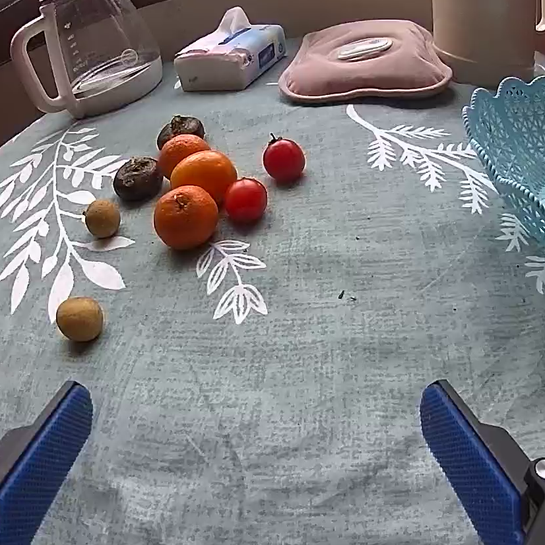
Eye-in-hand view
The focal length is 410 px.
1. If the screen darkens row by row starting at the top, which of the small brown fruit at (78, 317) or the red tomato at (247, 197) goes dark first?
the red tomato
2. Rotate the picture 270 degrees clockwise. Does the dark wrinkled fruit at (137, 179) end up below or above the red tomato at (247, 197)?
below
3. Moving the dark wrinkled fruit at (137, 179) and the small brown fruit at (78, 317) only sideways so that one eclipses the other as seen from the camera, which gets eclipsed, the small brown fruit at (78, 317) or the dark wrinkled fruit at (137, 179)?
the dark wrinkled fruit
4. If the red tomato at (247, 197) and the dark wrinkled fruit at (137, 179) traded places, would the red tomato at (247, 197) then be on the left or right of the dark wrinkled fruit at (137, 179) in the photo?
left
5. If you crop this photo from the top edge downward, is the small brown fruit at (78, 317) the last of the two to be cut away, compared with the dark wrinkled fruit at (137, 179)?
yes
